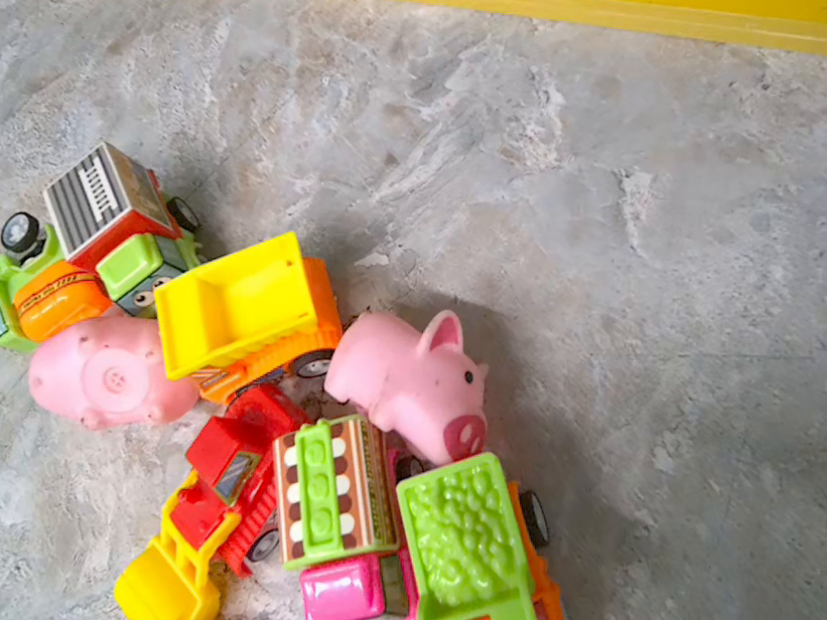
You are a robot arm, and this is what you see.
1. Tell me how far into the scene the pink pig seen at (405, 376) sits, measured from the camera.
around 15.9 centimeters
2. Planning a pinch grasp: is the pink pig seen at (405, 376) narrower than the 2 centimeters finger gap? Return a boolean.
false
